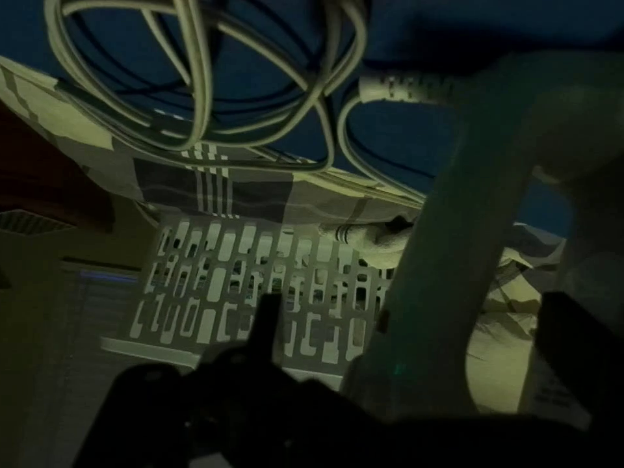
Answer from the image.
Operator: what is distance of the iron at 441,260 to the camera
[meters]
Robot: 0.158 m
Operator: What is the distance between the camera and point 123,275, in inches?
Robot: 73.4 in
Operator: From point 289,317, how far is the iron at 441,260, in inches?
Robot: 22.0 in
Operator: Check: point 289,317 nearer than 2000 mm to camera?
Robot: yes
